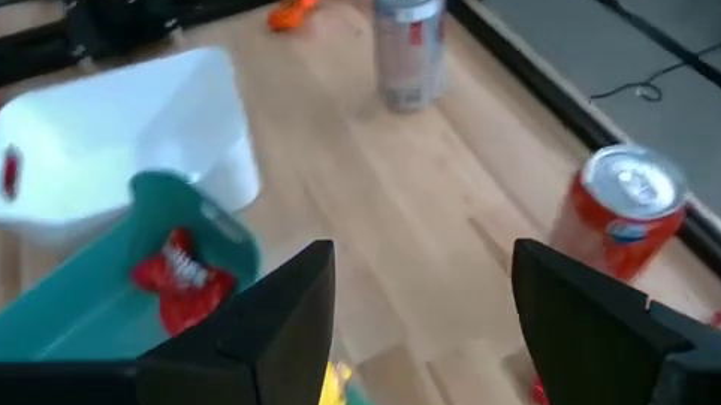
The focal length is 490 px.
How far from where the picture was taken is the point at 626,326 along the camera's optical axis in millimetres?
65

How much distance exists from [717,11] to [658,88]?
0.597 meters

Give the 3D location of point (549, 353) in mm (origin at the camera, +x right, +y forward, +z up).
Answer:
(34, 87, -27)

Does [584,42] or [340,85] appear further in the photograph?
[584,42]

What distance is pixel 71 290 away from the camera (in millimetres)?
368

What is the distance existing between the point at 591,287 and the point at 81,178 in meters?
0.498

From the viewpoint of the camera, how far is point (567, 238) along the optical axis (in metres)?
0.308

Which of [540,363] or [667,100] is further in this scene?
[667,100]

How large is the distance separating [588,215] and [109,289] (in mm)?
352

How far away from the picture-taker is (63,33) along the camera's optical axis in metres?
0.590

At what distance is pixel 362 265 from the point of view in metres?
0.397

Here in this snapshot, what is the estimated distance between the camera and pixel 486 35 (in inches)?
21.37

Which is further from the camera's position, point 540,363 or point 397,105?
point 397,105

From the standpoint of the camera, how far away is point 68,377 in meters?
0.036

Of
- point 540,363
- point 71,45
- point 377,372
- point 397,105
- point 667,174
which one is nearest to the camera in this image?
point 540,363

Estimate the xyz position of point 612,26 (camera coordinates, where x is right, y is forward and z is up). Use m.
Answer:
(1.008, 1.849, 0.706)

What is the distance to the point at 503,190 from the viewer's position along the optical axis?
0.427 m

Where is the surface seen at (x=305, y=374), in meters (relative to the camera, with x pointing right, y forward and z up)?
(-0.009, 0.083, -0.028)

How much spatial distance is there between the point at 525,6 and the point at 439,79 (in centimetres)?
176.7

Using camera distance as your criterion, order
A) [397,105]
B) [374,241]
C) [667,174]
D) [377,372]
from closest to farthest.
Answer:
[667,174] < [377,372] < [374,241] < [397,105]

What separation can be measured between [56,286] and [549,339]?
37.3 centimetres

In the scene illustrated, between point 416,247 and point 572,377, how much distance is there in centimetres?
32.4

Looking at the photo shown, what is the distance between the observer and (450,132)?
1.548ft
